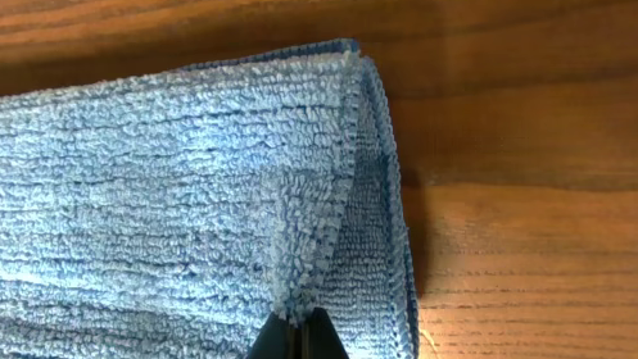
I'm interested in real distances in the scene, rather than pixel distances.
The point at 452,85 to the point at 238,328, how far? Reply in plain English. The point at 452,85 and the point at 238,328 sit about 3.6 inches from each other.
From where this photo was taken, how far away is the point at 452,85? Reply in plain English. The camera sees the point at 452,85 at a depth of 4.7 inches.
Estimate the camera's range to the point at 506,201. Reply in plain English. The point at 506,201 has a depth from the camera of 4.8 inches.
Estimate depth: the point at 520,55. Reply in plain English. The z-distance from the camera to the point at 520,55 is 4.5 inches.
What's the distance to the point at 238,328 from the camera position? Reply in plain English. The point at 238,328 appears at a camera distance of 4.5 inches.
